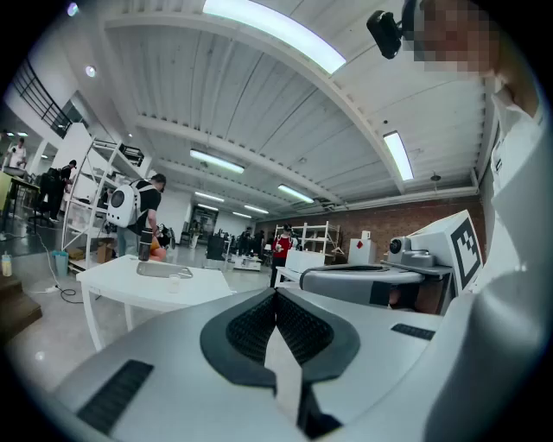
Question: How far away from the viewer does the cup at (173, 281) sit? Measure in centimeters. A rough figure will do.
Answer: 50 cm

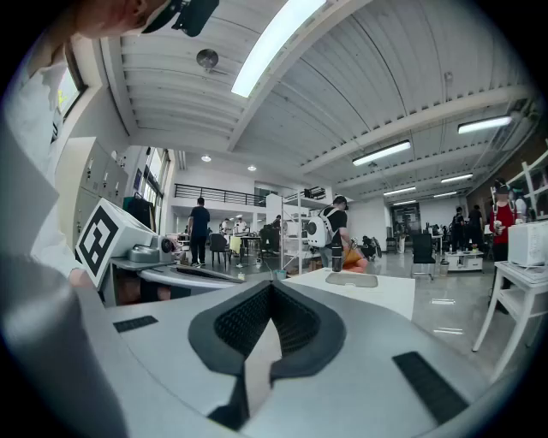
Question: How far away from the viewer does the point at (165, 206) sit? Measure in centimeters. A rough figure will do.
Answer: 532 cm

